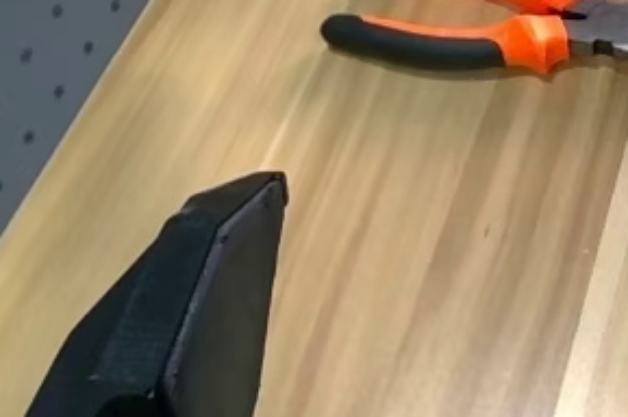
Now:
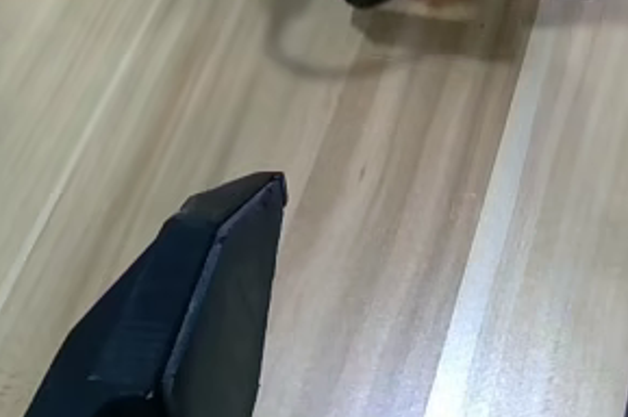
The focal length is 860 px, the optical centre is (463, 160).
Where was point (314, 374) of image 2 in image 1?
[447, 409]
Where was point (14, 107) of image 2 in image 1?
[187, 173]
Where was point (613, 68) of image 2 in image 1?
out of view
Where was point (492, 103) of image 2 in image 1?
[602, 168]
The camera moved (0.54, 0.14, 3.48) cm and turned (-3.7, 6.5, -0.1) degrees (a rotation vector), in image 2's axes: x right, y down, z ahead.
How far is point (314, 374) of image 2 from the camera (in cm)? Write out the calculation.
Same point in image 1: (447, 409)
Lens distortion: small
Corrected for the turn = (447, 409) rotated by (3.7, -6.5, 0.1) degrees = (349, 352)
Parallax in x = 349 − 314 = 35 px
Pixels from centre = 349 − 463 = -114 px
Depth = (focal length × move right − pixels from centre × move ahead) ÷ parallax = (860 × 0.54 − (-114) × 3.48) ÷ 35 = (464.4 − (-396.72)) ÷ 35 = 861.12 ÷ 35 = 24.6 cm
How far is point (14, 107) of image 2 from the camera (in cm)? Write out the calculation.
Same point in image 1: (187, 173)
Lens distortion: small
Corrected for the turn = (187, 173) rotated by (3.7, -6.5, 0.1) degrees = (74, 116)
Parallax in x = 74 − 14 = 60 px
Pixels from centre = 74 − 463 = -389 px
Depth = (focal length × move right − pixels from centre × move ahead) ÷ parallax = (860 × 0.54 − (-389) × 3.48) ÷ 60 = (464.4 − (-1353.72)) ÷ 60 = 1818.12 ÷ 60 = 30.3 cm
